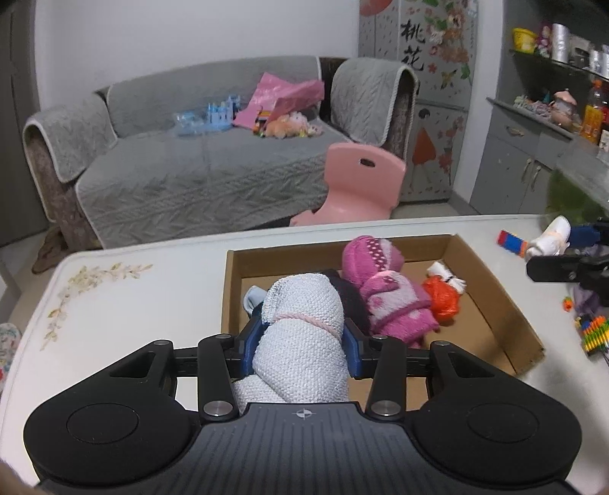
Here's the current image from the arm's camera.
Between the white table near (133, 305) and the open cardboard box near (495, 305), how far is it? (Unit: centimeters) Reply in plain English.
Straight line: 46.6 centimeters.
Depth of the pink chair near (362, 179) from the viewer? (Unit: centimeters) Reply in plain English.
Close to 86.7 centimeters.
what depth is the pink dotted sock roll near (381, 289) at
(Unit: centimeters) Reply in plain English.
Roughly 27.0 centimeters.
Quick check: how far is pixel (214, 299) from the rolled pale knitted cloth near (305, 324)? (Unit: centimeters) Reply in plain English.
The distance is about 25.4 centimeters.
